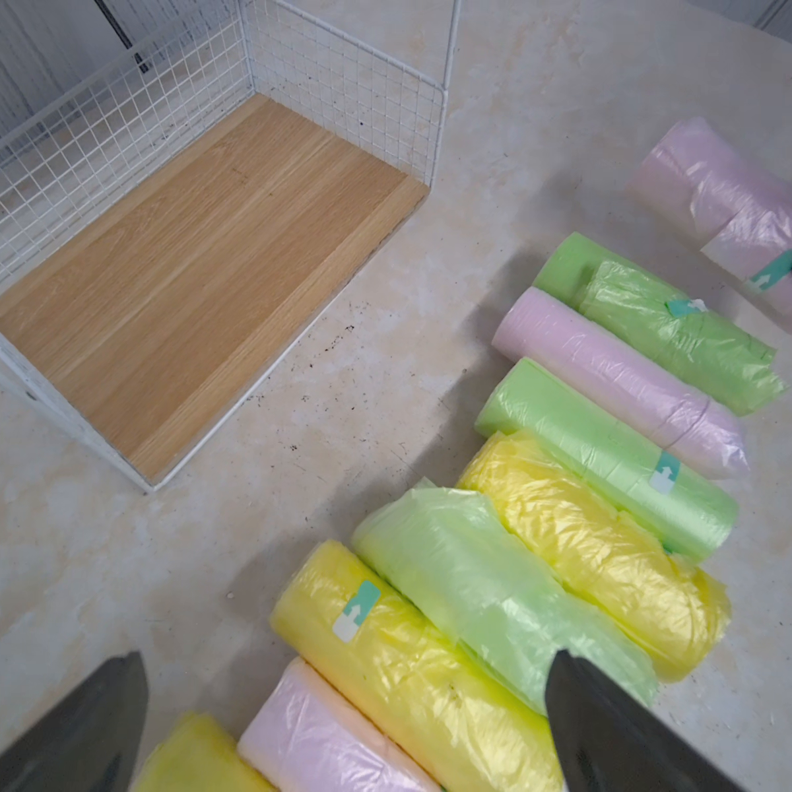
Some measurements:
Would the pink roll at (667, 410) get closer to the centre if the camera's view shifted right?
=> Yes
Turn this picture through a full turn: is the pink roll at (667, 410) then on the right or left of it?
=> Right
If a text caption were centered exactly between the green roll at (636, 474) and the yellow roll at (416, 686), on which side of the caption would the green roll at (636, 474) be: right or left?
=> Right
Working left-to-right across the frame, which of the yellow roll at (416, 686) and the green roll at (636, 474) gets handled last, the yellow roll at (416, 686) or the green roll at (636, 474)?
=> The green roll
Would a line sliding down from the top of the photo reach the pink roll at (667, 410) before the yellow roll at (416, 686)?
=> Yes
